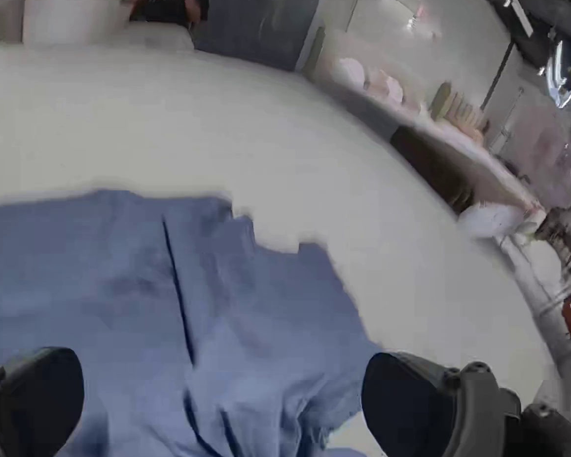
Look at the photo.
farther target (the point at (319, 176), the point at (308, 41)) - the point at (308, 41)
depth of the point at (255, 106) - 0.70 m
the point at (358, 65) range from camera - 2.53 m
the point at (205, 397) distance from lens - 0.17 m
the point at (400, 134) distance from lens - 1.83 m
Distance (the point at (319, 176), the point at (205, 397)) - 0.42 m
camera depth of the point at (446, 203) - 1.52 m
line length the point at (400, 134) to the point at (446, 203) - 0.60 m
